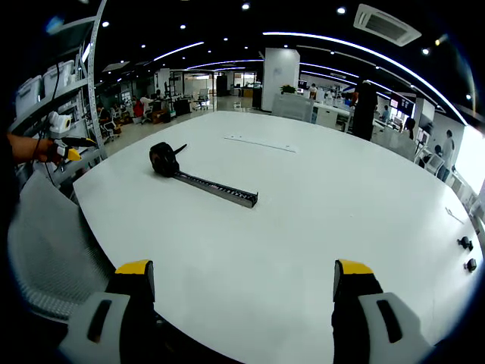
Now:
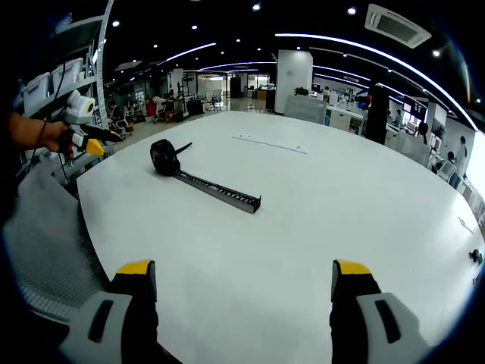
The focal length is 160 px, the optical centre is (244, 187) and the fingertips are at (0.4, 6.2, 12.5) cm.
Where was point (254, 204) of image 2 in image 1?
[252, 200]
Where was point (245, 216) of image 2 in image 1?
[244, 211]
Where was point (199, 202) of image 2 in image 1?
[198, 201]
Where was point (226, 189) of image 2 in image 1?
[225, 188]
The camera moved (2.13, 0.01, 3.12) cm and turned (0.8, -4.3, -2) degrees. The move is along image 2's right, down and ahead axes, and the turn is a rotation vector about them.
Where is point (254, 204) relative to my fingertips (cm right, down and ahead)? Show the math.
Same point in image 1: (252, 200)
Lens distortion: too large to triangulate
Estimated depth ≈ 27.6 cm
Right of the camera = (x - centre x) * depth / focal length = (254 - 244) * 27.6 / 160 = 1.7 cm
Down from the camera = (y - centre y) * depth / focal length = (204 - 187) * 27.6 / 160 = 2.9 cm
Offset = (right, down, depth) - fingertips = (1.7, 2.9, 27.6) - (0.4, 6.2, 12.5) = (1.3, -3.3, 15.1) cm
Would closing now pinch that exact spot? no
